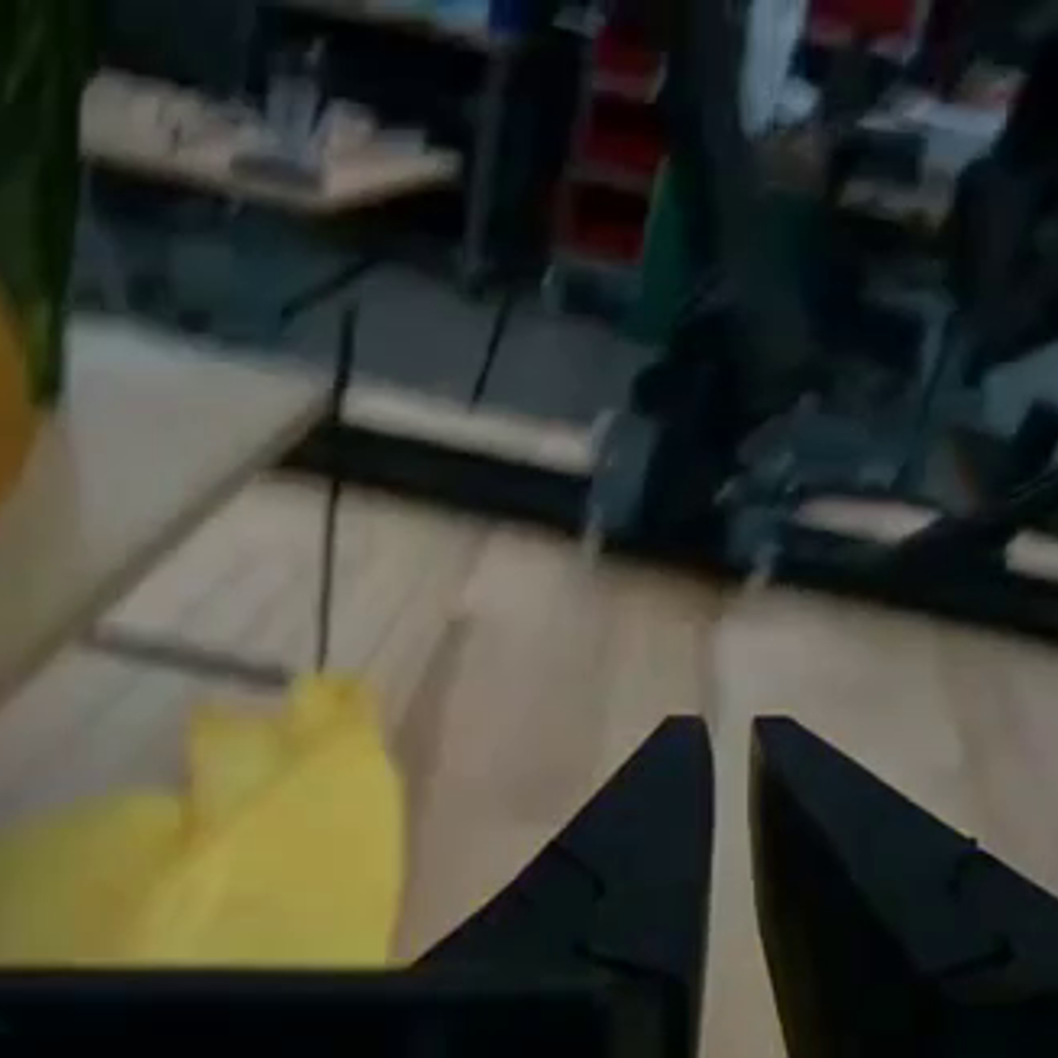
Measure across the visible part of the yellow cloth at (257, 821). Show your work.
Real span: about 12.2 cm
Edge pixels: (24, 821), (402, 821)
Span in pixels = 402 - 24 = 378 px
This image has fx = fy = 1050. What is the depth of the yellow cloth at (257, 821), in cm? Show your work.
Distance = focal length * real span / span in pixels = 1050 * 12.2 / 378 = 33.9 cm
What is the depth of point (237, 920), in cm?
31.9
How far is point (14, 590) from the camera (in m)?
0.249
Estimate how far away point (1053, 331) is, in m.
0.380
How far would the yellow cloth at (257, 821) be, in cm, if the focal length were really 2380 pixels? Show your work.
Distance = focal length * real span / span in pixels = 2380 * 12.2 / 378 = 76.8 cm
